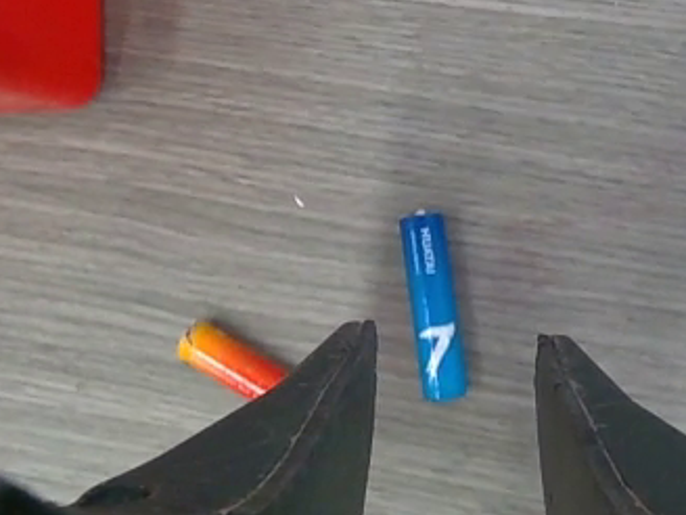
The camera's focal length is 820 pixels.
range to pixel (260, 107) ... 0.202 meters
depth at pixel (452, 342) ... 0.182 meters
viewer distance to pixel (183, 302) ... 0.207 meters
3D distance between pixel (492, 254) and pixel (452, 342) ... 0.023 meters
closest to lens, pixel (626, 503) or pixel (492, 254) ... pixel (626, 503)
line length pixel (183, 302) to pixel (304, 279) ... 0.031 meters
